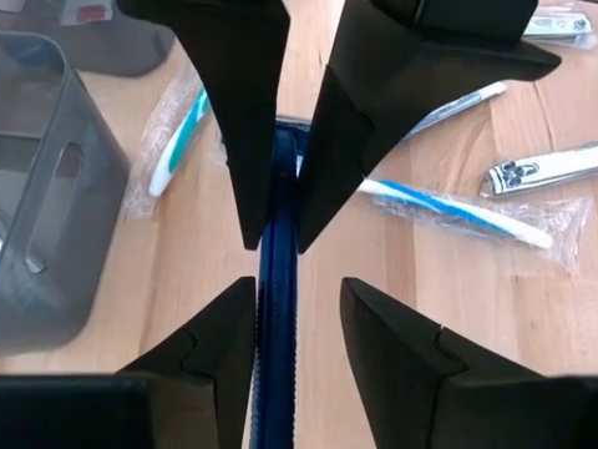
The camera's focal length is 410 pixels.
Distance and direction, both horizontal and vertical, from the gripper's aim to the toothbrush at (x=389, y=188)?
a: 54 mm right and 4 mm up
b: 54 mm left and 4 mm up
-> a
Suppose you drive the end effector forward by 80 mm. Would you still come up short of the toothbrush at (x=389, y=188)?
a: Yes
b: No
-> a
